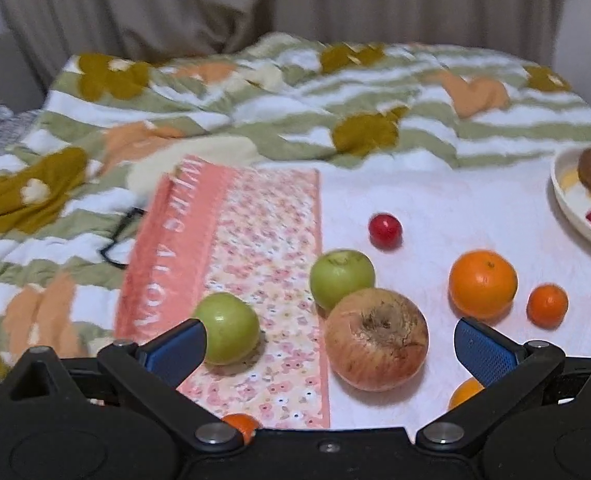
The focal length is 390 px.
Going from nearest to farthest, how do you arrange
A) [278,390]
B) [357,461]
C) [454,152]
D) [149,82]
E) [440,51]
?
[357,461] → [278,390] → [454,152] → [149,82] → [440,51]

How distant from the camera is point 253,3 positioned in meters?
1.11

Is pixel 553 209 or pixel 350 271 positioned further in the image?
pixel 553 209

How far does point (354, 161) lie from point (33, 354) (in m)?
0.72

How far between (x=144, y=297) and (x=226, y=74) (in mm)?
872

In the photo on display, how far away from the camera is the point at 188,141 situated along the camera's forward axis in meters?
0.81

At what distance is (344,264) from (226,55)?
1.20m

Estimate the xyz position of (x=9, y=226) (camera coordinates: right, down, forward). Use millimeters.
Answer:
(-660, -29, 708)

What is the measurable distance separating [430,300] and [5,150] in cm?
110.8

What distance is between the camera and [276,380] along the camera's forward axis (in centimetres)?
28.0

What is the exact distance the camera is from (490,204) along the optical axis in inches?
14.90

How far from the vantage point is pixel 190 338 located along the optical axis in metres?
0.13

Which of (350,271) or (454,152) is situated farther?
(454,152)

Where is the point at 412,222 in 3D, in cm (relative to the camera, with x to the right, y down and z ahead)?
(11.7, -1.8, 37.6)

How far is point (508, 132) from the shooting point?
798 mm

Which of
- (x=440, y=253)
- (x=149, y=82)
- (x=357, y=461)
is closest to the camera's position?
(x=357, y=461)

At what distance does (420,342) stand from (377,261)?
4.80 inches

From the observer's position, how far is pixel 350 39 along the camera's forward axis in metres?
1.34

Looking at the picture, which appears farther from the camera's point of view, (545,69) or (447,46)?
(447,46)

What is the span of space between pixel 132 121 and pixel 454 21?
121.3cm

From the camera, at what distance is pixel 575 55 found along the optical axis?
0.99 meters

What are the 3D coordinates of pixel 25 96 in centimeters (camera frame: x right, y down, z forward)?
(-110.0, -56.2, 118.9)

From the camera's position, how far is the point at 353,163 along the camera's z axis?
0.76 meters
